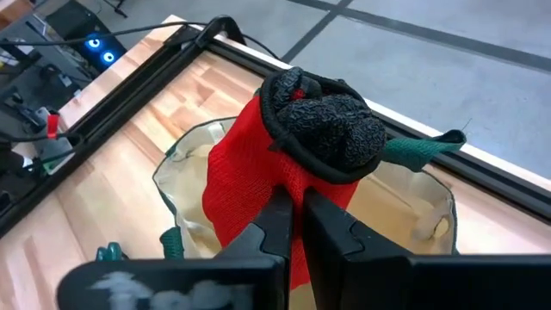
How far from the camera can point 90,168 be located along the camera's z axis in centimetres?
45.0

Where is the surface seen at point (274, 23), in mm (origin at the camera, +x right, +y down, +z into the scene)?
(1, -890, 1915)

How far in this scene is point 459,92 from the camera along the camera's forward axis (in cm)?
124.7

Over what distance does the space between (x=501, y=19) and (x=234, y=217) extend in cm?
184.7

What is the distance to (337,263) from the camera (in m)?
0.063

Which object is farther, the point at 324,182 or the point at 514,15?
the point at 514,15

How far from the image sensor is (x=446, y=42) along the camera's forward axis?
1412 mm

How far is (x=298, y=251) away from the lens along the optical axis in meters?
0.100

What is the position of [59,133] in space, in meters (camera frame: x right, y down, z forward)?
(-0.368, -0.036, 0.477)

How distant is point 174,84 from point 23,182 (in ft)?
0.896

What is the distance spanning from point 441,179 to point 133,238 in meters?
0.370

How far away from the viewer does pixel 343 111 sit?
0.109 m

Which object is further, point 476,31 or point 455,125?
point 476,31

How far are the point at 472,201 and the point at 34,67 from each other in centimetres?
274.8

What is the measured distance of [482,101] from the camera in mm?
1197

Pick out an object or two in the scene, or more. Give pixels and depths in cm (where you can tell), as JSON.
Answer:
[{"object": "red glove", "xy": [257, 194], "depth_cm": 11.3}, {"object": "gardening bag", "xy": [413, 207]}]

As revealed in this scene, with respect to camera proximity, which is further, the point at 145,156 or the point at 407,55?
the point at 407,55

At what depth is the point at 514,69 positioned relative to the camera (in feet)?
4.026
